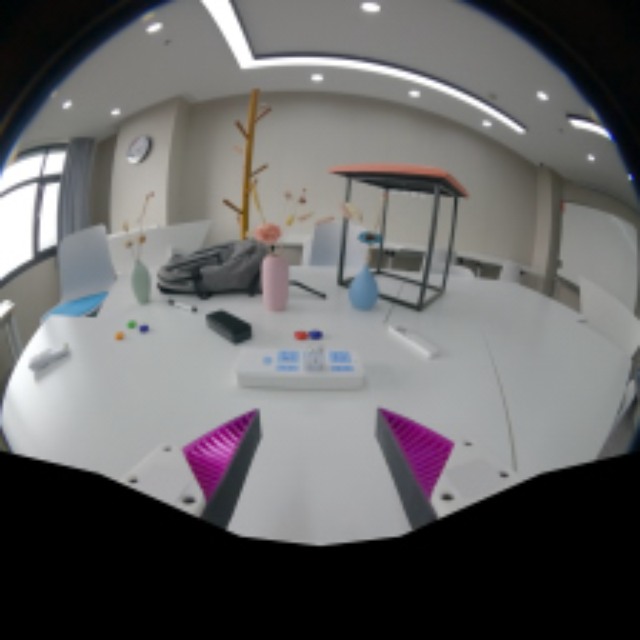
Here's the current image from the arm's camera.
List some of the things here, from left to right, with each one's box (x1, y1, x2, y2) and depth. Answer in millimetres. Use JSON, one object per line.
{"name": "green vase", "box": [131, 260, 151, 306], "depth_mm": 666}
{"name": "gray backpack", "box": [157, 240, 269, 300], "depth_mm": 782}
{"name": "black case", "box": [206, 311, 251, 343], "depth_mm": 524}
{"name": "wooden coat rack", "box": [223, 89, 271, 240], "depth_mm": 1011}
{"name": "white power strip", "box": [237, 346, 366, 389], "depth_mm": 397}
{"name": "pink vase", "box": [260, 254, 289, 311], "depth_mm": 656}
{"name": "blue and white chair", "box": [303, 220, 369, 269], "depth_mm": 1729}
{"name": "blue vase", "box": [349, 266, 377, 311], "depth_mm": 718}
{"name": "white power strip", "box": [389, 326, 440, 357], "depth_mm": 555}

